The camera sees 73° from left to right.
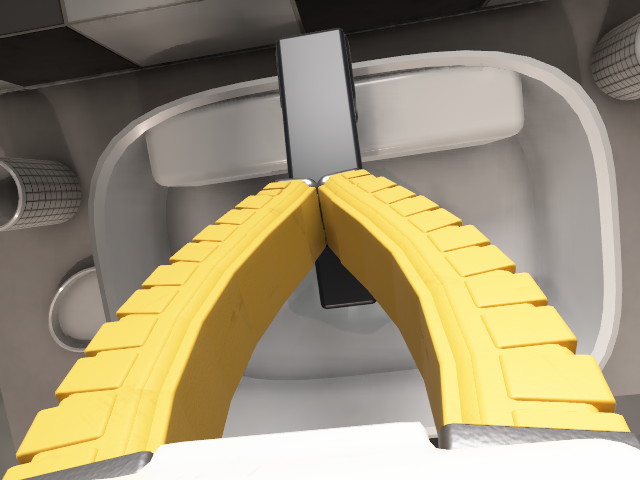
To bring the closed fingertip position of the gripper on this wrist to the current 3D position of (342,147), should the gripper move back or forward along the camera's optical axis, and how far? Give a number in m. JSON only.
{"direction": "forward", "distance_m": 0.039}

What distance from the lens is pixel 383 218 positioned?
0.12 meters

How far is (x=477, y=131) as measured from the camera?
1.206ft

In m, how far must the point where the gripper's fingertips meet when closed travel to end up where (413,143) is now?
0.23

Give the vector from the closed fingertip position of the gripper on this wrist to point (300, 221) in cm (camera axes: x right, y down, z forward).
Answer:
(-0.8, 0.5, -2.3)

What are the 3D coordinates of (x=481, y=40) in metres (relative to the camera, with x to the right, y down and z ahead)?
(0.180, -0.222, 0.483)

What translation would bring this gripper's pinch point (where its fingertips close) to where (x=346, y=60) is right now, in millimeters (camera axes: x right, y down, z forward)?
(12, -79, 50)

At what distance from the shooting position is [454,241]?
10.3 cm

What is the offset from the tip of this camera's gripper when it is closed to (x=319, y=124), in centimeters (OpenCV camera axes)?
(-0.1, -4.5, 4.3)

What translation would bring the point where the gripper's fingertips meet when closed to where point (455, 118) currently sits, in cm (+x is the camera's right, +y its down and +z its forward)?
(11.4, -9.1, 19.8)

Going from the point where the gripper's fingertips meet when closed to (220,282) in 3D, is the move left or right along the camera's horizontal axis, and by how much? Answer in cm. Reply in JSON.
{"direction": "left", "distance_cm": 2.6}

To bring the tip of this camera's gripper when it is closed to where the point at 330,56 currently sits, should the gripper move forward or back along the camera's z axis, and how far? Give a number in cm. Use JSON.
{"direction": "forward", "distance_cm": 5.0}

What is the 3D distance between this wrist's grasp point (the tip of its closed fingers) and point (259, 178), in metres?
0.34

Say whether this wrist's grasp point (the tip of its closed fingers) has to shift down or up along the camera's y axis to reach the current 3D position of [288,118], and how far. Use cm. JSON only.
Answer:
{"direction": "up", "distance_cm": 4.8}

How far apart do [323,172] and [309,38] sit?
0.07m

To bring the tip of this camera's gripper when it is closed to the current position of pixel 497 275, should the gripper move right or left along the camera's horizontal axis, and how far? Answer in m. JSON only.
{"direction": "right", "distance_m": 0.036}

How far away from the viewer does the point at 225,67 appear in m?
0.51

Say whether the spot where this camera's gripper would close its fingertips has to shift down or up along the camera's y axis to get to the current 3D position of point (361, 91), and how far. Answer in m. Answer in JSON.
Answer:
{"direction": "up", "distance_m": 0.115}

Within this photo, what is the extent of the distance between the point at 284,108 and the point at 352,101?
34 millimetres

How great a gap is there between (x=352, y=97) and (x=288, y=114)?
0.03 metres
